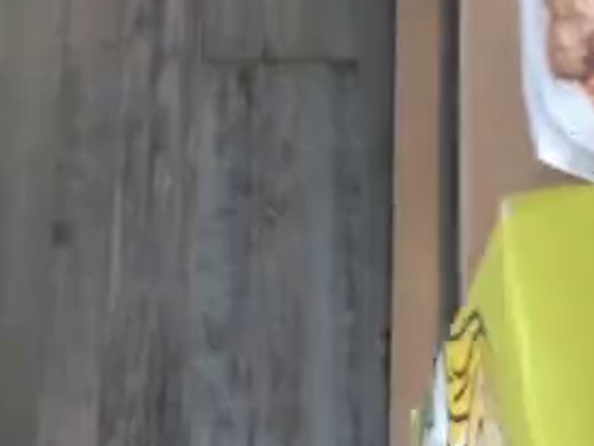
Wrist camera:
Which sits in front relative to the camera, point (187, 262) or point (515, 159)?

Point (515, 159).

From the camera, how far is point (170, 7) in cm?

Close to 112.9 cm.

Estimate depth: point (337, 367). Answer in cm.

About 102.3 cm.

